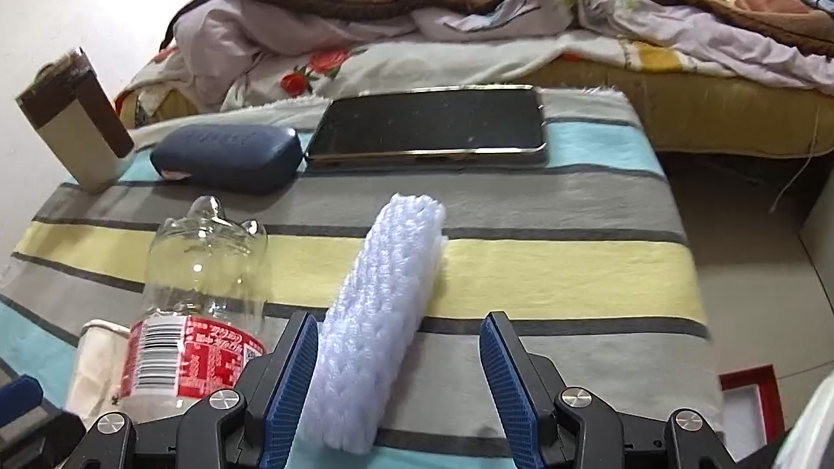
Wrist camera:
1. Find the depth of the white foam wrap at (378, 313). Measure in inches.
approx. 5.5 inches
